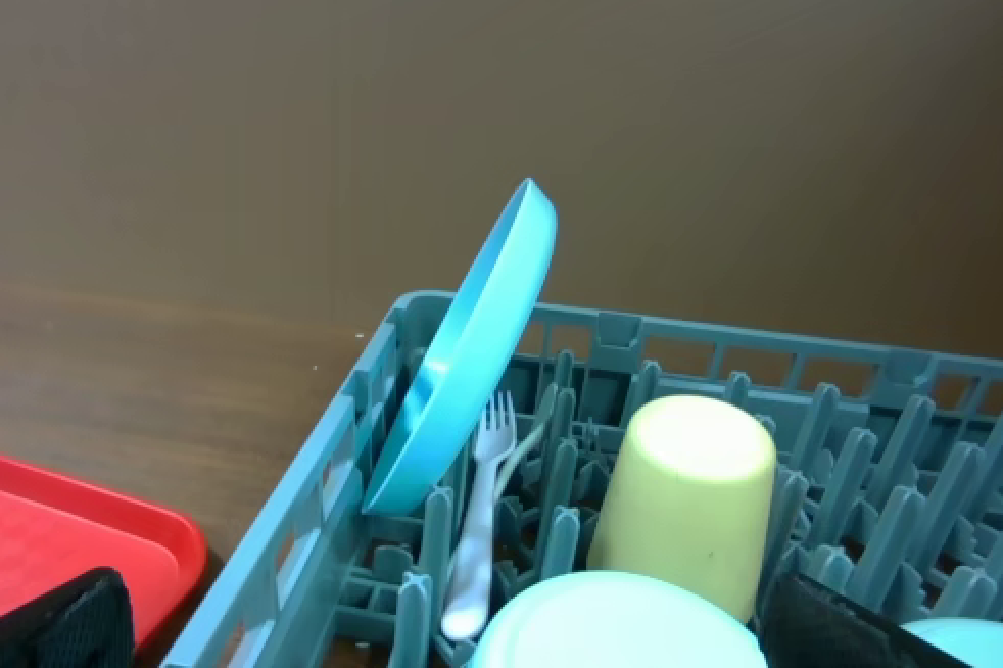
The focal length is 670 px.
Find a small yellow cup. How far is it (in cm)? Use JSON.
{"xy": [687, 503], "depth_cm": 24.8}
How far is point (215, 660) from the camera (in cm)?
19.4
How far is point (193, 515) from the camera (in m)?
0.388
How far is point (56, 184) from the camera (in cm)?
63.8
